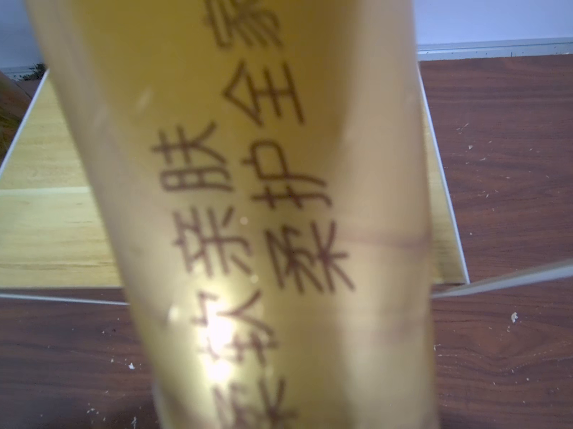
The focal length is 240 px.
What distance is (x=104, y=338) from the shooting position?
289 mm

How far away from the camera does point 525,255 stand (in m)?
0.284

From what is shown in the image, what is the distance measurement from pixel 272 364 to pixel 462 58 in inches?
20.68

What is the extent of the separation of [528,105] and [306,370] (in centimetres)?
49.9

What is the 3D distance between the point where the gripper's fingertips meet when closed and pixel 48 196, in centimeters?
18.6

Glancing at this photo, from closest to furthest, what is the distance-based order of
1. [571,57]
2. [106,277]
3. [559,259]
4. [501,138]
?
[106,277] → [559,259] → [501,138] → [571,57]

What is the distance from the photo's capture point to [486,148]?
1.108 ft

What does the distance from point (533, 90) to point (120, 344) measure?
2.176ft

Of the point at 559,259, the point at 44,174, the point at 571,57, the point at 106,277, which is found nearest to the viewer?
the point at 106,277

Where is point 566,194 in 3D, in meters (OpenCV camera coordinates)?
(0.359, -0.024, 0.306)

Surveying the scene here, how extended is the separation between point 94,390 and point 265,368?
1.075 feet

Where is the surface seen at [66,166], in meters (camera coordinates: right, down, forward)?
(-0.156, -0.032, 0.172)

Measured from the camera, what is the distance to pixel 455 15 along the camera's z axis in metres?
0.367

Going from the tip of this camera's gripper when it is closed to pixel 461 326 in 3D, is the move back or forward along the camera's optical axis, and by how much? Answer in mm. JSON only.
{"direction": "forward", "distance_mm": 168}

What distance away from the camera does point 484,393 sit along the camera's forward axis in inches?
9.46

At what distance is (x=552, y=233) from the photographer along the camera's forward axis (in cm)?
29.1

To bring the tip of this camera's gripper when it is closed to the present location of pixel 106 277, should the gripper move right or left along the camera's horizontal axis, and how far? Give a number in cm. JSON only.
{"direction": "left", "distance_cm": 10.5}

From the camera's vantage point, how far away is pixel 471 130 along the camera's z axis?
0.350 metres

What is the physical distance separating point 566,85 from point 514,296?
0.337 metres

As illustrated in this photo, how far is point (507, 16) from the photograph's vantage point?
368 millimetres

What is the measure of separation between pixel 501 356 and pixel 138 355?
1.304 ft

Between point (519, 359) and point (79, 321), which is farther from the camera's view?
point (79, 321)

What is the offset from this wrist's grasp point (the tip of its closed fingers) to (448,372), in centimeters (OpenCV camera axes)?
(16.7, 10.2, 15.4)

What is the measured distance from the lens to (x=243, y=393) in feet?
0.206

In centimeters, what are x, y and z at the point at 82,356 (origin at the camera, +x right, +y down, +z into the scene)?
(-23.9, 15.6, 28.3)

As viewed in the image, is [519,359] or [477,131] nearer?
[519,359]
